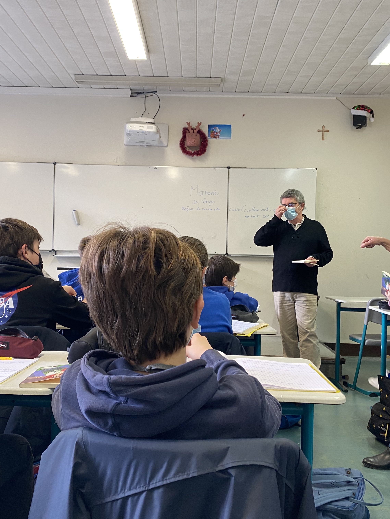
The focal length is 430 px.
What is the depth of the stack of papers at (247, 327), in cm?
224.2
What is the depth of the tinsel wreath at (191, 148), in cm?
451.2
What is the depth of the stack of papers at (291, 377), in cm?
138.5
